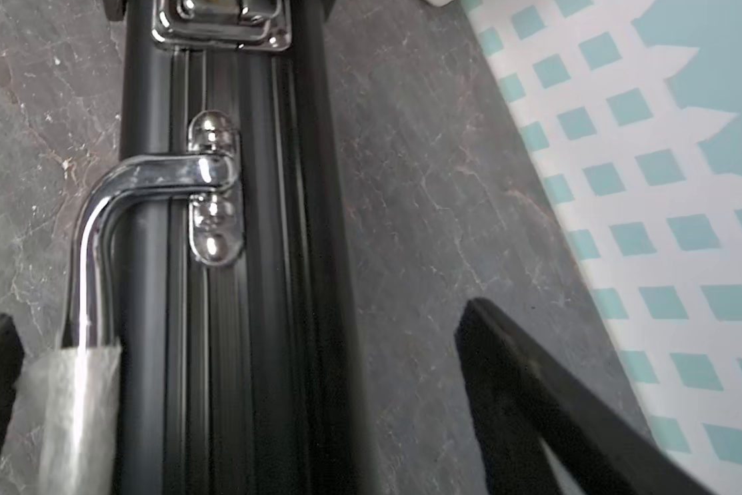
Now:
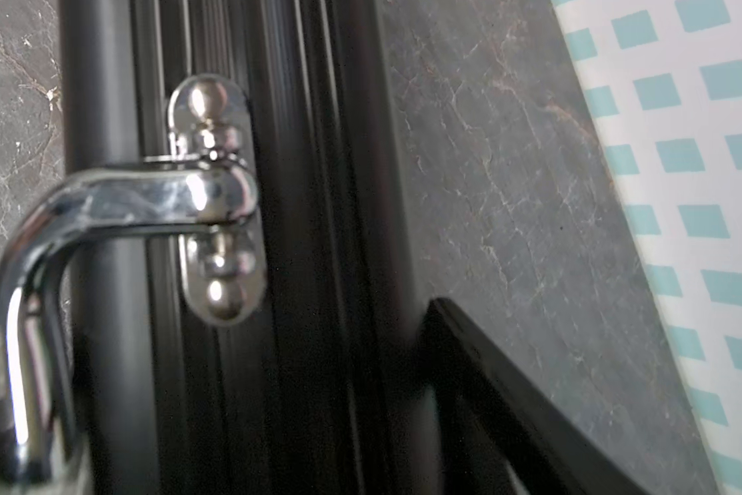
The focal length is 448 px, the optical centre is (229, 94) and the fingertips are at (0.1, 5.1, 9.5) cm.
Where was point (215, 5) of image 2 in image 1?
[222, 72]
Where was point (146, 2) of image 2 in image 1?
[180, 67]
